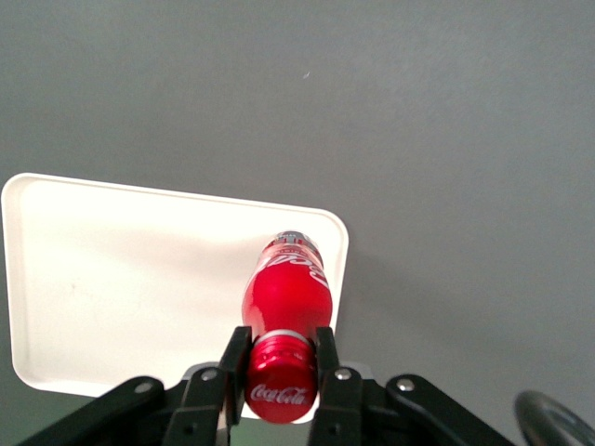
1. Which is further off, the spot at pixel <284, 311> or the spot at pixel <561, 104>?
The spot at pixel <561, 104> is further away.
2. Say which is more distant from the camera: the spot at pixel <382, 68> or the spot at pixel <577, 404>.
The spot at pixel <577, 404>.
3. How far away does the spot at pixel <525, 202> sit from the point where this was shot in m?
I'd estimate 0.368 m.
4. What is the distance between the camera and the spot at pixel <231, 136> in m?
It's 0.363 m away.
5. Can you tell how far the spot at pixel <284, 149> is from the camera in m?
Maybe 0.364 m.
6. Distance, the spot at pixel <382, 68> to the spot at pixel <525, 202> in m?
Just about 0.202 m.
